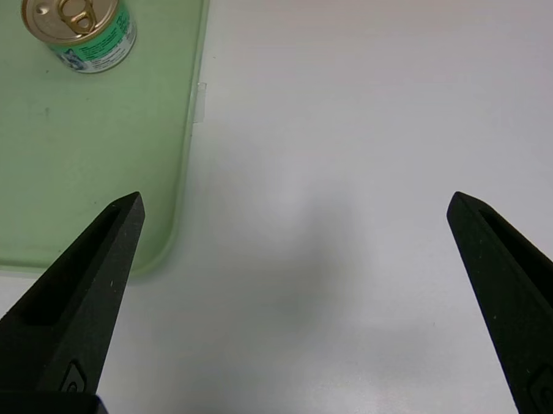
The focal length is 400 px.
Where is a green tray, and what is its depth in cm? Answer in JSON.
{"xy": [13, 141], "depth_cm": 27.6}
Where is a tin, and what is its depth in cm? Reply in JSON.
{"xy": [84, 28], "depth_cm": 25.5}
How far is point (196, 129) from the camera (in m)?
0.275
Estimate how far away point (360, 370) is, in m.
0.224
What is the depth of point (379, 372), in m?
0.224
